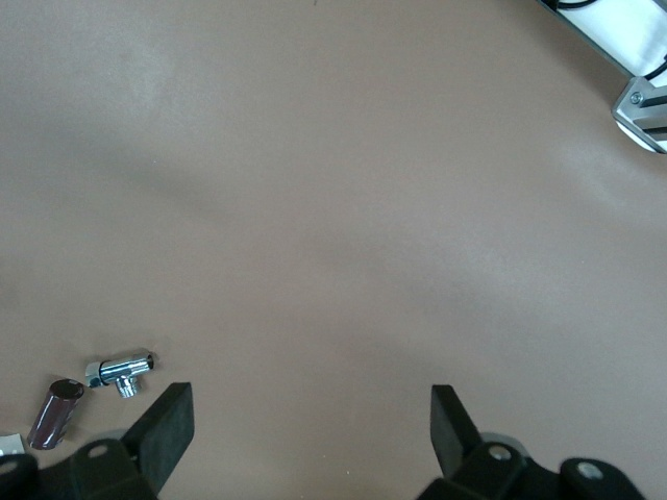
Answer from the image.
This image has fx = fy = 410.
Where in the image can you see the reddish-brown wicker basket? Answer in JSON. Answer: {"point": null}
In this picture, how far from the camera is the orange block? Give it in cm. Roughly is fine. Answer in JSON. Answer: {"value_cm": null}
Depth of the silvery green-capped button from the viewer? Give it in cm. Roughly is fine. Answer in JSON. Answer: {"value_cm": null}
Where in the image do you see the chrome fitting, and how far from the camera (in cm)? Answer in JSON. Answer: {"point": [122, 369], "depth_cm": 38}
Along the viewing direction, how far away is the brown tube? Give it in cm. Roughly is fine. Answer in JSON. Answer: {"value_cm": 38}
